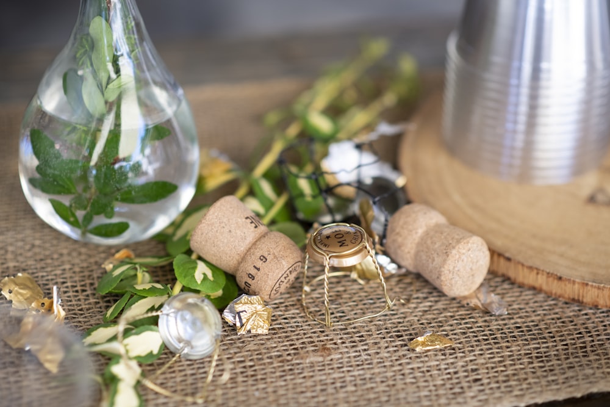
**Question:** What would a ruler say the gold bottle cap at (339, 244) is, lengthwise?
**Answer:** 2.7 centimetres

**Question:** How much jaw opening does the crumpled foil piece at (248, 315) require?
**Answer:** 2.0 centimetres

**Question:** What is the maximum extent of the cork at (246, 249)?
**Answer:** 4.8 centimetres

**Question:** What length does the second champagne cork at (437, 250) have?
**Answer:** 4.9 centimetres

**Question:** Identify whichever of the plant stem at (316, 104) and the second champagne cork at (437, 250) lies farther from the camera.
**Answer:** The plant stem

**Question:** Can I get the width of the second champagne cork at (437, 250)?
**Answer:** 2.6 centimetres

